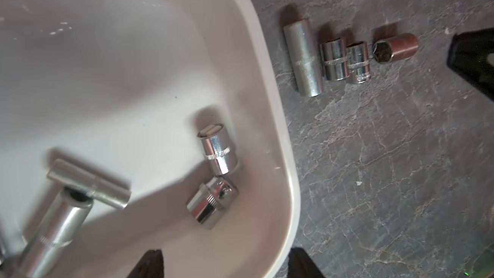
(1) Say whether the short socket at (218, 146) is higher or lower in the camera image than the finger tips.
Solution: The short socket at (218, 146) is higher in the camera image.
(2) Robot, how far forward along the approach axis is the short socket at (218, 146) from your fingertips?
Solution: Depth-wise, along the approach, the short socket at (218, 146) lies in front of the fingers by 0.079 metres.
